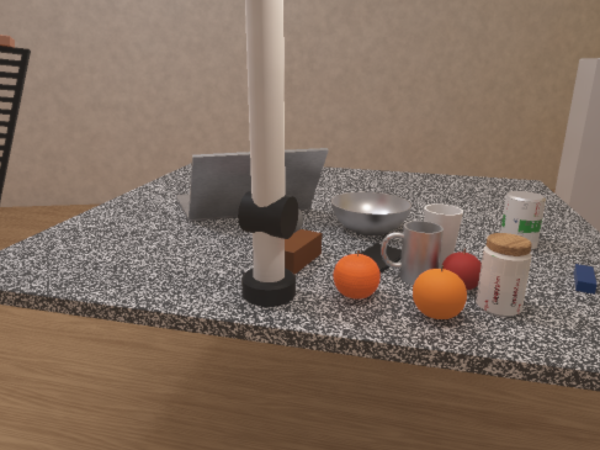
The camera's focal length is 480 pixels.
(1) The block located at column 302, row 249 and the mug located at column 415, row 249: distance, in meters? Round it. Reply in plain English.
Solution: The direct distance between the block located at column 302, row 249 and the mug located at column 415, row 249 works out to 0.20m.
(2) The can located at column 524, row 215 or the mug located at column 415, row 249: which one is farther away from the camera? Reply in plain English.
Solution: Between the can located at column 524, row 215 and the mug located at column 415, row 249, the object deeper in the scene is the can.
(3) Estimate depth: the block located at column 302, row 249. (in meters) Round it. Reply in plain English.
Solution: Measured from the camera, the block located at column 302, row 249 is 0.86m away.
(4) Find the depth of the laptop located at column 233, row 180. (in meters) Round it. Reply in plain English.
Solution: From where the picture was taken, the laptop located at column 233, row 180 is about 1.06m away.
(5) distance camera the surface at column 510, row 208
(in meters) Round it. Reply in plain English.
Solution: Looking through the camera, the surface at column 510, row 208 is about 0.98m away.
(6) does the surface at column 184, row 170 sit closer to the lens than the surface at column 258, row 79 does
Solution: no
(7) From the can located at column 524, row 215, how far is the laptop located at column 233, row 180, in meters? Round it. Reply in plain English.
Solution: The Euclidean distance from the can located at column 524, row 215 to the laptop located at column 233, row 180 measures 0.61m.
